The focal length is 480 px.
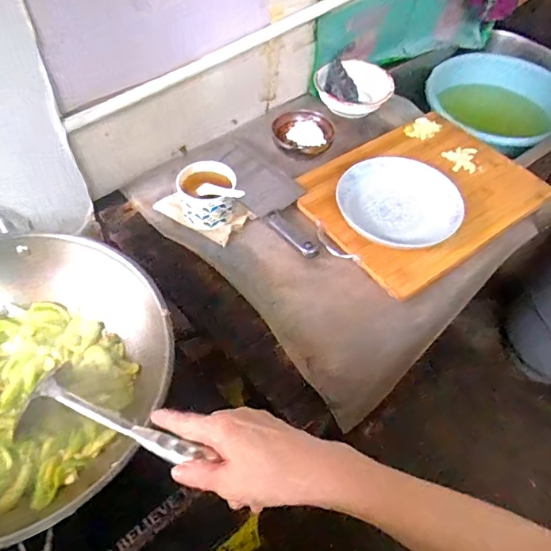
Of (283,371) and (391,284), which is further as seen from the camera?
(391,284)

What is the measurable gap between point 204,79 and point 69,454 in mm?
604

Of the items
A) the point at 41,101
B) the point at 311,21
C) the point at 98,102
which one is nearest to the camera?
the point at 41,101

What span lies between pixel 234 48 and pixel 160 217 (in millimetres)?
309

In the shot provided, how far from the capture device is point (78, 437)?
52.4cm

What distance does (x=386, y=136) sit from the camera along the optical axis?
2.921 feet

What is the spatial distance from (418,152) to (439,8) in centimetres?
40.7

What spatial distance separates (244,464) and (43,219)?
0.538 meters

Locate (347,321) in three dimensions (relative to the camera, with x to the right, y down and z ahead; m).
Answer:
(0.102, 0.065, 0.686)

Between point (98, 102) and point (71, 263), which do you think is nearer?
point (71, 263)

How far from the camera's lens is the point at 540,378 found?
1.462m

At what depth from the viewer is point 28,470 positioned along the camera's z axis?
498 millimetres

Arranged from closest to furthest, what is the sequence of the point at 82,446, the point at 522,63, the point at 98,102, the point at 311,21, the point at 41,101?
the point at 82,446
the point at 41,101
the point at 98,102
the point at 311,21
the point at 522,63

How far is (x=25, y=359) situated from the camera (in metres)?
0.576

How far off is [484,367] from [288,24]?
119.9 cm

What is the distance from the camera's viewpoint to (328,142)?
0.861 meters

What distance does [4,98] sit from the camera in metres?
0.598

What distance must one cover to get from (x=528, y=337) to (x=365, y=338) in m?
0.982

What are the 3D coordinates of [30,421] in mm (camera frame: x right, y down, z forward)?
(-270, 161, 533)

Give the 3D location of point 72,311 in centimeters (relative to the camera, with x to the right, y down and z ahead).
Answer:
(-26.0, 4.6, 61.9)

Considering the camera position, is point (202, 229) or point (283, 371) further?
point (202, 229)

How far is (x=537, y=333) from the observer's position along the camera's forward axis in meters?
1.401

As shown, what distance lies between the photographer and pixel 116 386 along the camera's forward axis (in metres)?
0.556
